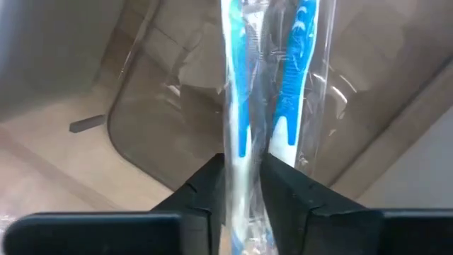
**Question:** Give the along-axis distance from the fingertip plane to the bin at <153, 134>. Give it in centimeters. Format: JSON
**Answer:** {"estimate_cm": 2.2}

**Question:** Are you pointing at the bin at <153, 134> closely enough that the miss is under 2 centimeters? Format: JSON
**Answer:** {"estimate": false}

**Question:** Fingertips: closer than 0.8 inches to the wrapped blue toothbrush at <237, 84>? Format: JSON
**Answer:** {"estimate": false}

